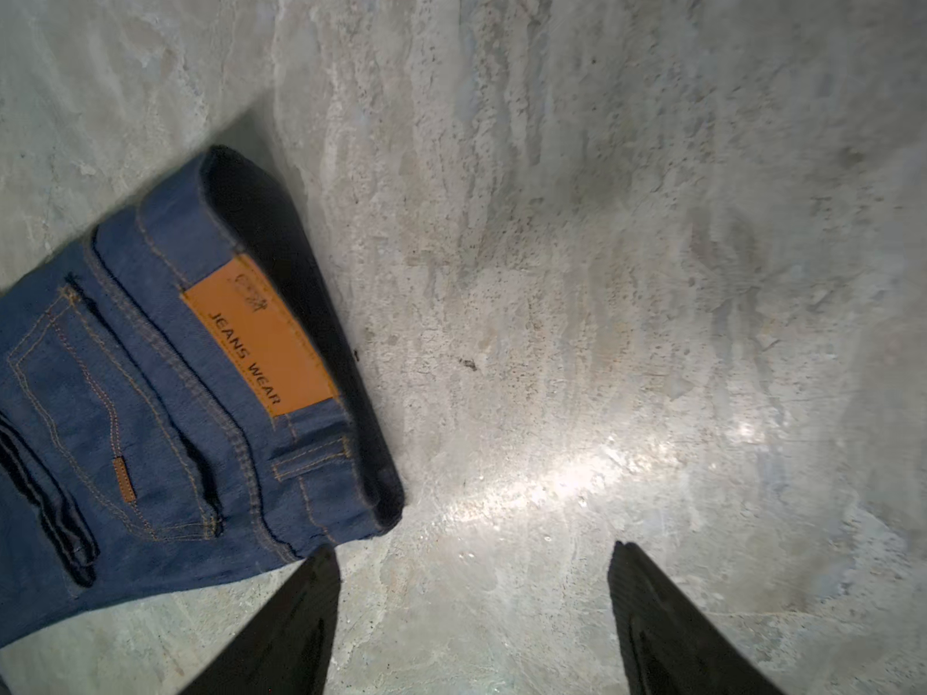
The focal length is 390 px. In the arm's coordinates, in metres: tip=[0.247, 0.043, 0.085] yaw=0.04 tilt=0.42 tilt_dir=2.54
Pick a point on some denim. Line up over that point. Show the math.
Denim: pixel (84, 372)
Where the gripper would land: (530, 430)
Gap right in the picture: about -0.272 m
Gap up in the picture: about 0.003 m
Picture right, in the arm's axes = (cos(yaw), sin(yaw)) = (cos(0.04), sin(0.04)) = (0.999, 0.040)
Picture up, in the arm's axes = (-sin(yaw), cos(yaw)) = (-0.040, 0.999)
Move = gap right * picture right + gap up * picture up = -0.272 * (0.999, 0.040) + 0.003 * (-0.040, 0.999) = (-0.272, -0.008) m
Goal = tip + move = (0.247, 0.043) + (-0.272, -0.008) = (-0.025, 0.035) m
Distance to move = sqrt((-0.272)^2 + (-0.008)^2) = 0.272 m
Already lined up (within 0.02 m)? 0.272 >= 0.02, so no
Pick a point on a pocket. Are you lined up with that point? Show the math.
Pocket: pixel (119, 442)
Where the gripper would land: (530, 430)
Gap right in the picture: about -0.258 m
Gap up in the picture: about -0.041 m
Picture right, in the arm's axes = (cos(yaw), sin(yaw)) = (cos(0.04), sin(0.04)) = (0.999, 0.040)
Picture up, in the arm's axes = (-sin(yaw), cos(yaw)) = (-0.040, 0.999)
Move = gap right * picture right + gap up * picture up = -0.258 * (0.999, 0.040) + (-0.041) * (-0.040, 0.999) = (-0.256, -0.051) m
Goal = tip + move = (0.247, 0.043) + (-0.256, -0.051) = (-0.009, -0.008) m
Distance to move = sqrt((-0.256)^2 + (-0.051)^2) = 0.261 m
Lined up (within 0.02 m)? 0.261 >= 0.02, so no
